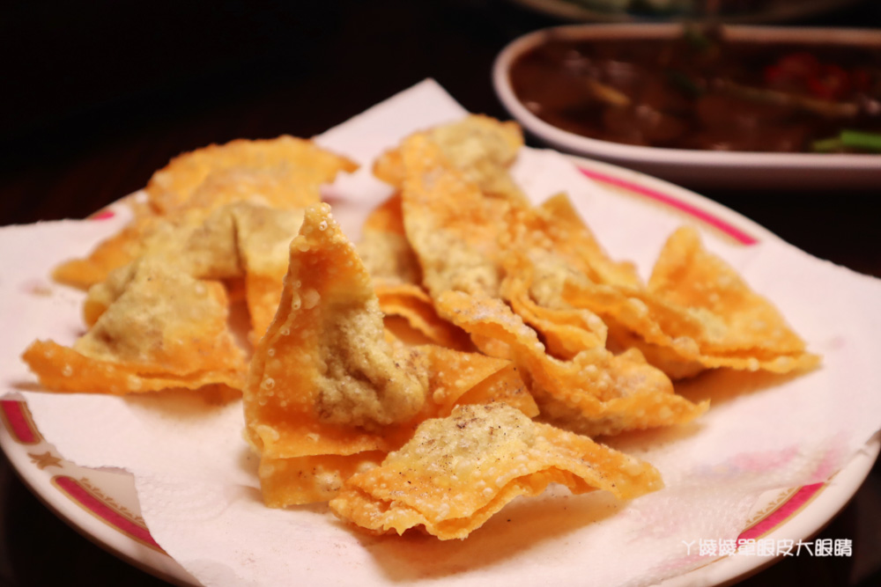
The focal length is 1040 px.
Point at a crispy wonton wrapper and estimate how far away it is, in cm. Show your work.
Location: (481, 473)
Edge pixels: (330, 502), (650, 465)
Apparent size = sqrt((650 - 330)^2 + (502 - 465)^2) = 322 px
Physical size ≈ 7.9 cm
Distance from the camera = focal length * physical size / apparent size = 1040 * 7.9 / 322 = 25.5 cm
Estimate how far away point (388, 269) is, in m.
0.34
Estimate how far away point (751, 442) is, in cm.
29.0
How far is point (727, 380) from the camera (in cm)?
31.4
